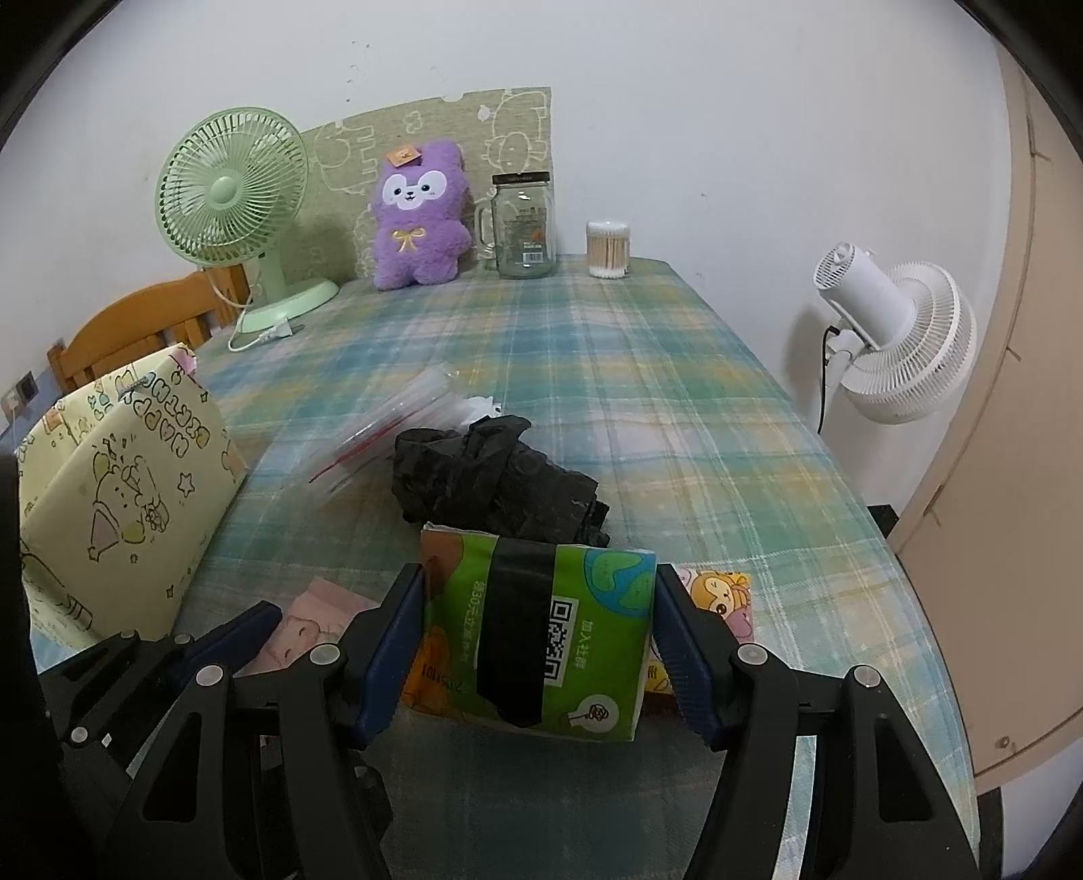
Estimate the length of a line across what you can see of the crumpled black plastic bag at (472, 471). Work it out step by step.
True size ≈ 9.0 cm
Edges: (392, 460), (597, 489)
Size in pixels = √((597 - 392)² + (489 - 460)²) = 207 px
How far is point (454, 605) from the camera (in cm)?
10.9
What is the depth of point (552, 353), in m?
0.320
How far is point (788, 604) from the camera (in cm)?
14.5
